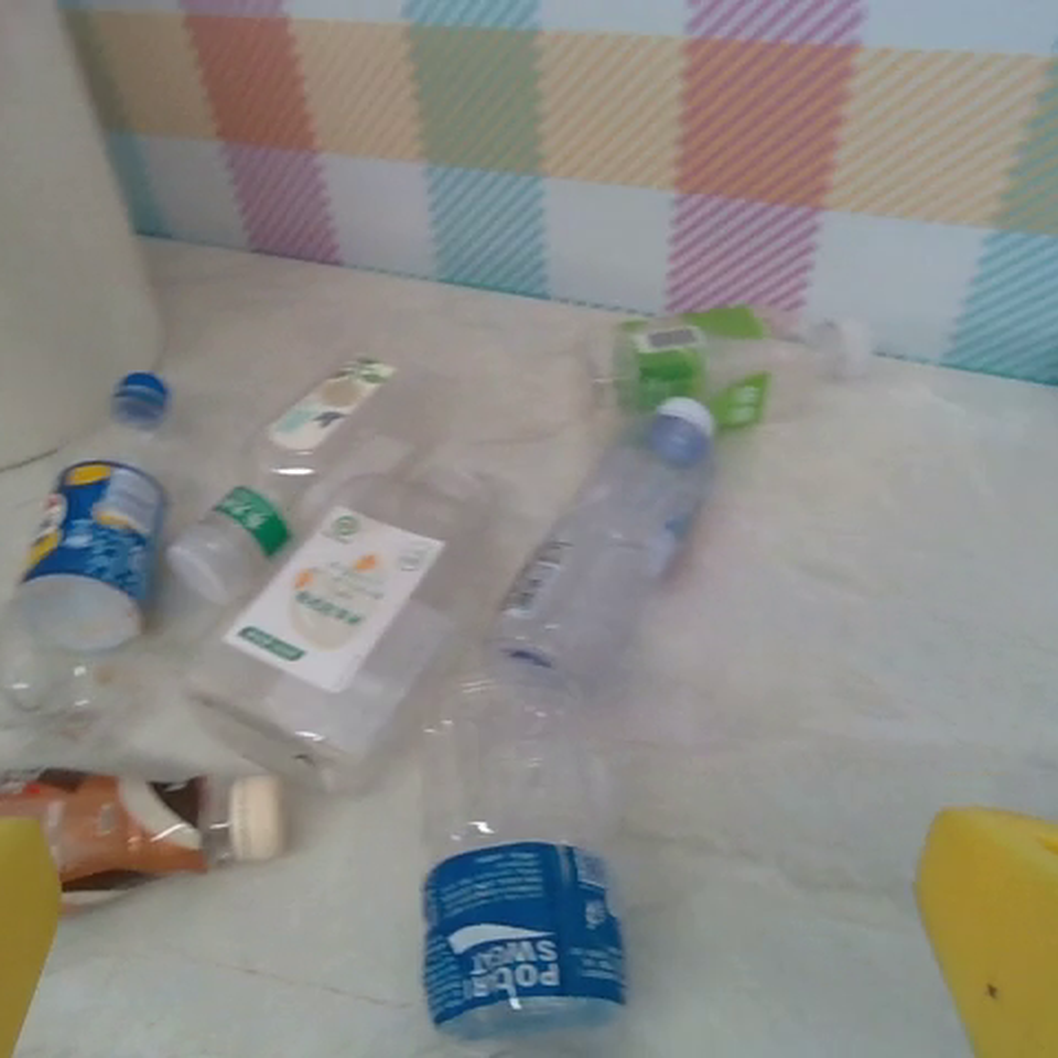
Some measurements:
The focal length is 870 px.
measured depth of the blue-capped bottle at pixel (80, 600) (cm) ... 39
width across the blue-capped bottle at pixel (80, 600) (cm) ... 6
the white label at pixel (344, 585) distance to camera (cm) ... 38
